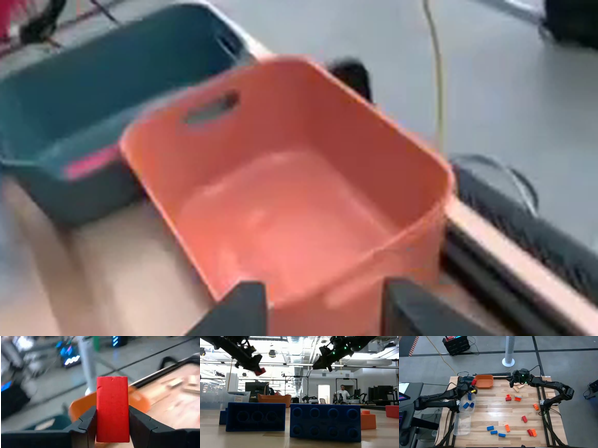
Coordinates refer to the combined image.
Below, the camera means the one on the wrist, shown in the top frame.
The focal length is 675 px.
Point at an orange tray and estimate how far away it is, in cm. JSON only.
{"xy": [291, 204], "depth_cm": 48.0}
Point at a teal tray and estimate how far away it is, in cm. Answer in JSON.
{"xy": [87, 112], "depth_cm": 60.0}
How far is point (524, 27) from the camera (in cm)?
211.4
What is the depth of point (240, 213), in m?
0.49
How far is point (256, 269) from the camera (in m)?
0.45
